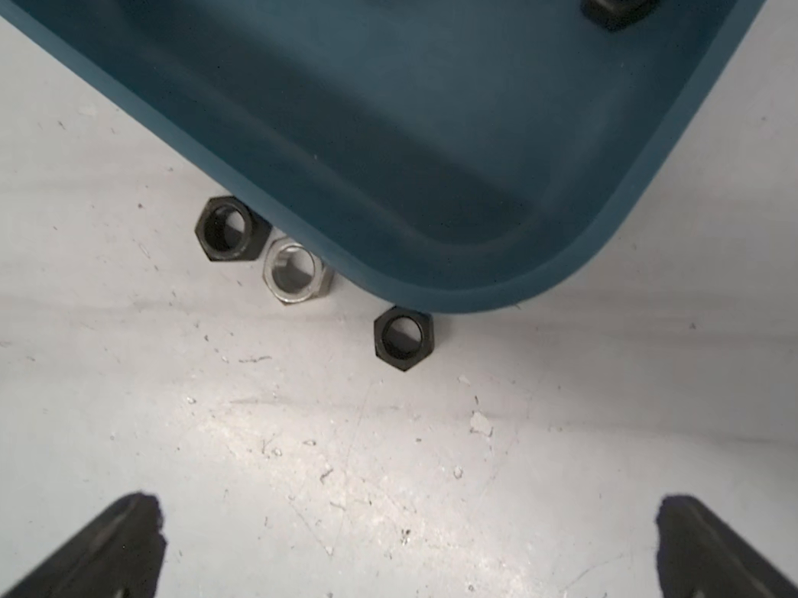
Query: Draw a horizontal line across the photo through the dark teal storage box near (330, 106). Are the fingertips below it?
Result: yes
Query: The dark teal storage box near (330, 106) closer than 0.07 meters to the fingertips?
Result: no
